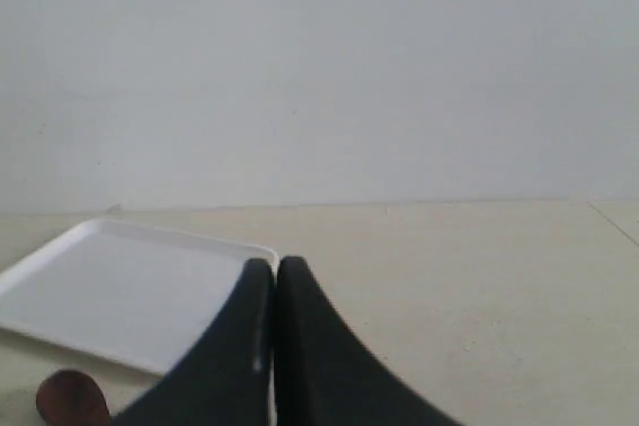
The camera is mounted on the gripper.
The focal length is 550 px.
### Work out how much the end effector should move sideways and vertically to point at the spoon.
Left: 144 mm / down: 237 mm.

### In the direction the fingers point, how far is the spoon ahead of the jaws?
Approximately 212 mm.

